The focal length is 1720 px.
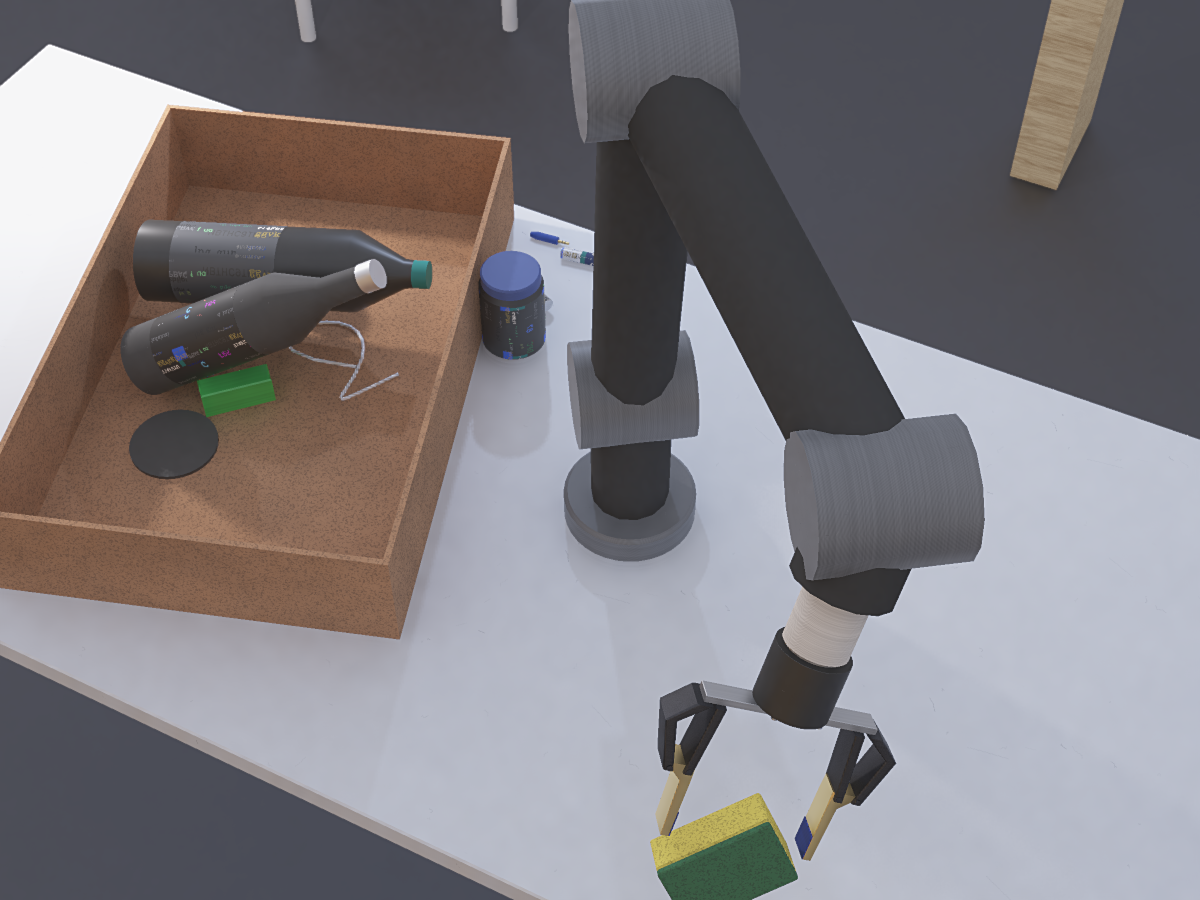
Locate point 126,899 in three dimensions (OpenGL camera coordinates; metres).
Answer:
(-0.584, -0.554, -2.119)

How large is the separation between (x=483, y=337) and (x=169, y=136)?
448 millimetres

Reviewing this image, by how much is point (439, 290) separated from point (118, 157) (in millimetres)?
467

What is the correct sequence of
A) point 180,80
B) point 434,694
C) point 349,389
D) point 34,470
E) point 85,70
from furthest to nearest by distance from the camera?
point 180,80 → point 85,70 → point 349,389 → point 34,470 → point 434,694

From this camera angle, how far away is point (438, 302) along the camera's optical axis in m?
1.928

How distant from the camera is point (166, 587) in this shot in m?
1.633

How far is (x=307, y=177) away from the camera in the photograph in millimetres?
2015

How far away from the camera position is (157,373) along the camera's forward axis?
1.779m

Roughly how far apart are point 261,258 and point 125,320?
0.684 feet

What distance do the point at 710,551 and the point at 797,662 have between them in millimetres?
536

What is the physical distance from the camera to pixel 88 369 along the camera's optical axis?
5.965 ft

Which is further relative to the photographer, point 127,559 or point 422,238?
point 422,238

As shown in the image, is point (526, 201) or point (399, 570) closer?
point (399, 570)

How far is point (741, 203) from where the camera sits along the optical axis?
46.07 inches

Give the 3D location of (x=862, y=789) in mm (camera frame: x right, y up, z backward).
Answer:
(190, -246, -1244)

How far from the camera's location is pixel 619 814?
1521mm

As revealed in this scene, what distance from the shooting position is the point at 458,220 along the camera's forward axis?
201.5 cm
